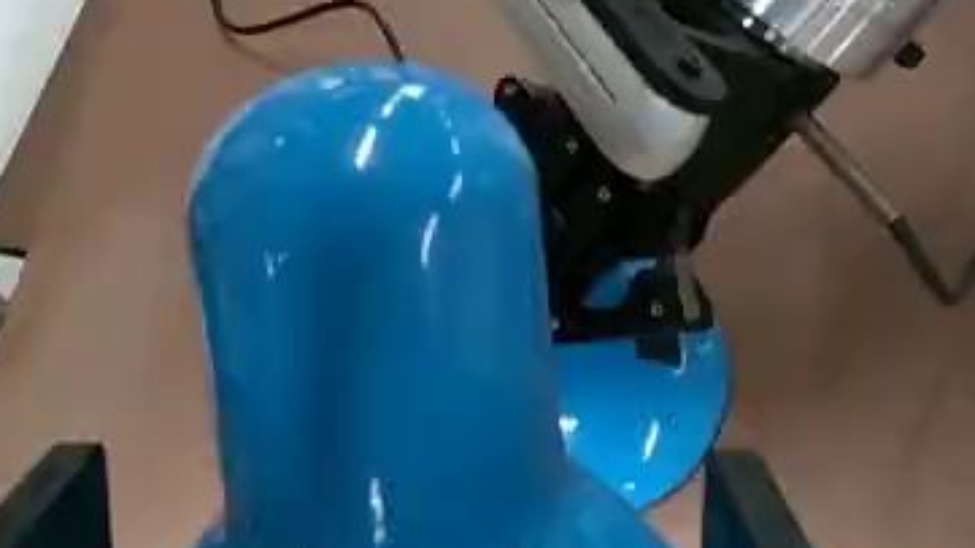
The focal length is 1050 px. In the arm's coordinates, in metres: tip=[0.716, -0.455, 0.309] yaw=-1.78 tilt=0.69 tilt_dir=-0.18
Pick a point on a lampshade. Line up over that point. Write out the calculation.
Lampshade: at (392, 352)
Where the gripper would land: (411, 465)
Error right in the image ≈ 0.000 m
Error up in the image ≈ 0.006 m
Image right, in the arm's axes = (cos(yaw), sin(yaw)) = (cos(-1.78), sin(-1.78)) = (-0.208, -0.978)
Image up, in the arm's axes = (-sin(yaw), cos(yaw)) = (0.978, -0.208)
Move = error right × image right + error up × image up = 0.000 × (-0.208, -0.978) + 0.006 × (0.978, -0.208) = (0.006, -0.001) m
New position = tip + move = (0.716, -0.455) + (0.006, -0.001) = (0.722, -0.456) m
Distance to move = √(0.006² + (-0.001)²) = 0.006 m
Lined up already (within 0.02 m)? 0.006 < 0.02, so yes
